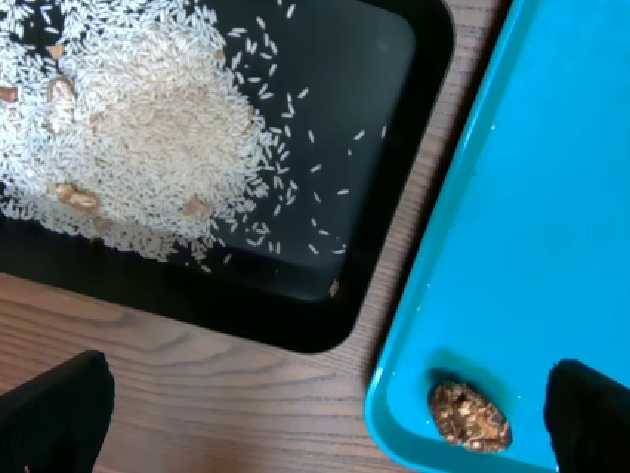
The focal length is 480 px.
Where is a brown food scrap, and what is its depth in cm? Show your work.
Pixel: (472, 423)
Endpoints: (431, 397), (508, 446)
Size in the image = √((508 - 431)² + (446 - 397)²) = 91 px
Real size ≈ 5.6 cm
Distance from the camera = focal length × real size / size in the image = 480 × 5.6 / 91 = 29.5 cm
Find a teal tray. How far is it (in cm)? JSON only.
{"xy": [611, 257], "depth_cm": 27.5}
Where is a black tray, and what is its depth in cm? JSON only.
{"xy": [367, 42], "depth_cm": 24.0}
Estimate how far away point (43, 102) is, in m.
0.248
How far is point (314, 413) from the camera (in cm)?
31.1
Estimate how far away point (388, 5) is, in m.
0.230
